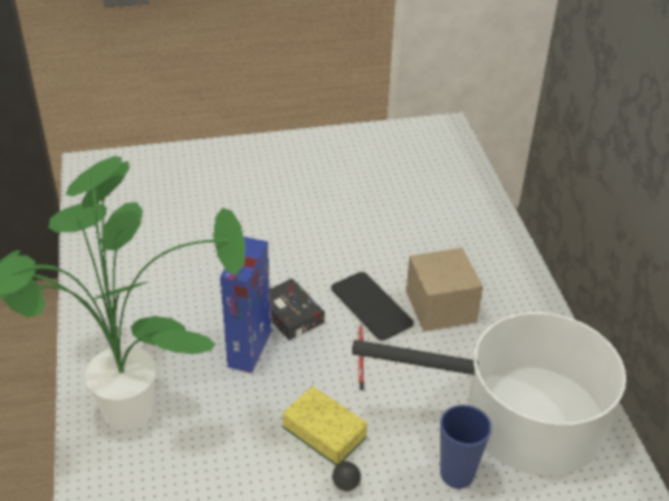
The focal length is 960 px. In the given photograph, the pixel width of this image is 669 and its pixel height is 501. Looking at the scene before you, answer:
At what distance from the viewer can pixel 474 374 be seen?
1.316 metres

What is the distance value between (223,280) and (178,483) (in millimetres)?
281

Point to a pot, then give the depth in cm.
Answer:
(536, 385), 143.0 cm

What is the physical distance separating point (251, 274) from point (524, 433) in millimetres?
420

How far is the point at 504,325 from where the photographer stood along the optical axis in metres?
1.383

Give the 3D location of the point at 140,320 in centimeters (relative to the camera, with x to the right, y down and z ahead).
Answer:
(-26.7, 9.7, 130.8)

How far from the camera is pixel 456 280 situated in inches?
58.35

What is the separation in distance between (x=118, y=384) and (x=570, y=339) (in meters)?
0.644

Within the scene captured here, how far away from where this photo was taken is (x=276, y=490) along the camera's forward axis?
1.287 m

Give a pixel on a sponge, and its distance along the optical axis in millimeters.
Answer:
(324, 426), 1325 millimeters

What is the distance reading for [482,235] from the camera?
1686 mm

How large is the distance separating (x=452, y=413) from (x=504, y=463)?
0.125 metres

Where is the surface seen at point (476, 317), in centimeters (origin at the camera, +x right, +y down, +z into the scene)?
(22.2, 10.6, 151.9)

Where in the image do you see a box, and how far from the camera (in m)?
(295, 310), 1.499 m

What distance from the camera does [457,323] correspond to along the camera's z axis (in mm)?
1518

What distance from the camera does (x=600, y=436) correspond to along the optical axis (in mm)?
1298

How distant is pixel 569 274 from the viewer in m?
1.961
